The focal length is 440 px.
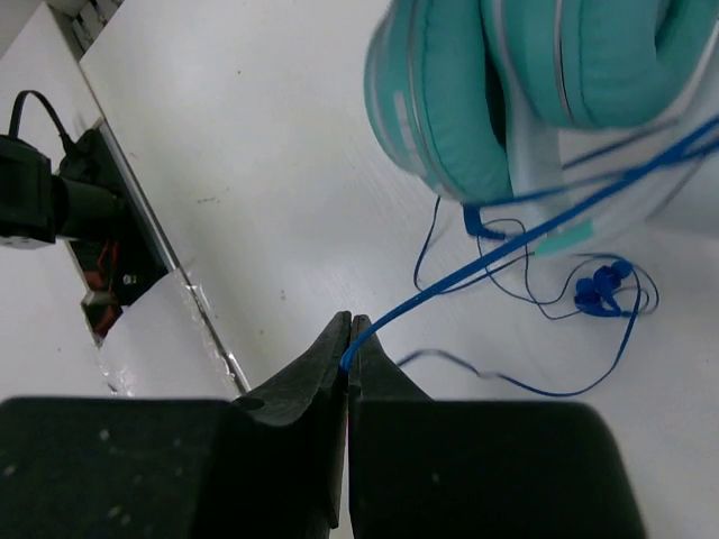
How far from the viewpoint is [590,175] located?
29.3cm

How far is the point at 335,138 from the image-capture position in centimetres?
37.2

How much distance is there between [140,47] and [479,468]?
1.860ft

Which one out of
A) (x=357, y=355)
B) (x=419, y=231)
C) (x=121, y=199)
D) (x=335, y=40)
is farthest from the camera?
(x=121, y=199)

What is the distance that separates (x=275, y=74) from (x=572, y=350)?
1.103 ft

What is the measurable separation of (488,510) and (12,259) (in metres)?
0.70

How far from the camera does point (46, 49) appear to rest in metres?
0.53

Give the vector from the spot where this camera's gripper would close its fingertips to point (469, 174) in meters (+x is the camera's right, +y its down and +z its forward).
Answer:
(0.040, -0.050, 0.002)

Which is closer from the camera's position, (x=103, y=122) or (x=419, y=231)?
(x=419, y=231)

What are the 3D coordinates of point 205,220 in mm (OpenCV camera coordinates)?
(-160, -44, 427)

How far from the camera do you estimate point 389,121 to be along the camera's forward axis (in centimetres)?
15.1

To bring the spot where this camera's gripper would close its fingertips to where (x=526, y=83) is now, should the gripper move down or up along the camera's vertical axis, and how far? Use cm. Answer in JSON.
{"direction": "up", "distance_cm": 7.4}

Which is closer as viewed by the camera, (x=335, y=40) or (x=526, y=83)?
(x=526, y=83)

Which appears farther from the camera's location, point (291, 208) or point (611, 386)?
point (291, 208)

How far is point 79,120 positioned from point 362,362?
55.7 cm

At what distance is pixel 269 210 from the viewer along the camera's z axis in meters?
0.40

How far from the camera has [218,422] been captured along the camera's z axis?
32 mm

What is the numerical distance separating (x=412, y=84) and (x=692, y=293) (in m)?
0.24

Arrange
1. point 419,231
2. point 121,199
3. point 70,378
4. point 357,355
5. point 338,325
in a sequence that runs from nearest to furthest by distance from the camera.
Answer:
1. point 357,355
2. point 338,325
3. point 419,231
4. point 121,199
5. point 70,378

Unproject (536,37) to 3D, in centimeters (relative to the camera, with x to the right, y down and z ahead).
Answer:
(4.6, -6.2, 11.9)

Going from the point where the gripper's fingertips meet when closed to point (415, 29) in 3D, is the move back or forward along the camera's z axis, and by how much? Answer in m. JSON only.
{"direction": "back", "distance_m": 0.018}

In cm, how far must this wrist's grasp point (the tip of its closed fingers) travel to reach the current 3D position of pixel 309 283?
23.3

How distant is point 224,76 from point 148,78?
10.5cm

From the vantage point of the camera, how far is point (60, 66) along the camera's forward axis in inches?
20.46

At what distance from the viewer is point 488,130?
0.475 feet

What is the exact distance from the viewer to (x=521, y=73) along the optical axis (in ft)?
0.42

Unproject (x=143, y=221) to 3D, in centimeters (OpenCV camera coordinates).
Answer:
(-23.3, -4.6, 45.1)
